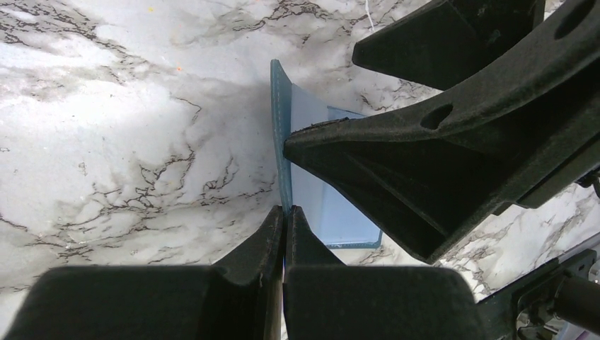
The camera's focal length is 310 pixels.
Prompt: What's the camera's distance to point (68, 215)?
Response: I'd estimate 160 millimeters.

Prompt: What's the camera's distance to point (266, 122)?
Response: I'd estimate 201 millimeters.

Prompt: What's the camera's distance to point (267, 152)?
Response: I'd estimate 205 millimeters.

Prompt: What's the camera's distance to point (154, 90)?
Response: I'd estimate 168 millimeters.

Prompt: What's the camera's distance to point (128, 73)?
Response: I'd estimate 162 millimeters.

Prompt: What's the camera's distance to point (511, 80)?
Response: I'd estimate 64 millimeters.

